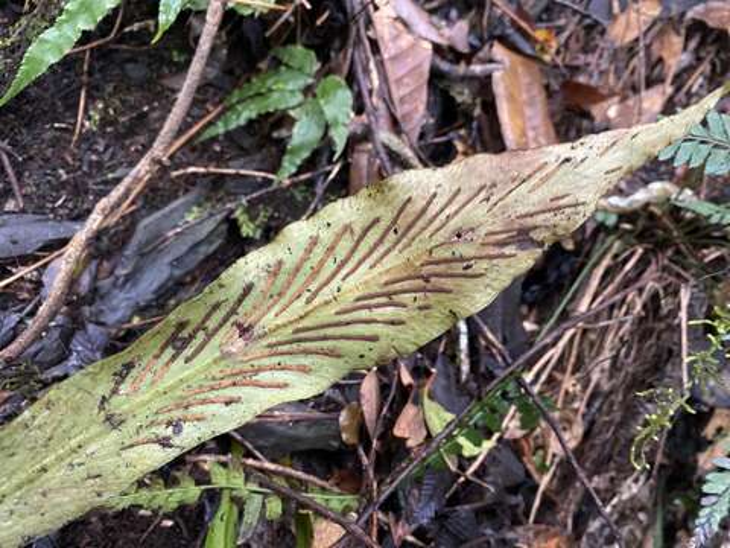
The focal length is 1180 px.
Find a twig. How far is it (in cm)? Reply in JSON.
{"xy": [368, 99], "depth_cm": 52.9}
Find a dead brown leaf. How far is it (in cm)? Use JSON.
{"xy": [405, 70], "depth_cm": 54.1}
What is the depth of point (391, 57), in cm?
54.0
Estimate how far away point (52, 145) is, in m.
0.50
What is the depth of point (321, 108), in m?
0.52
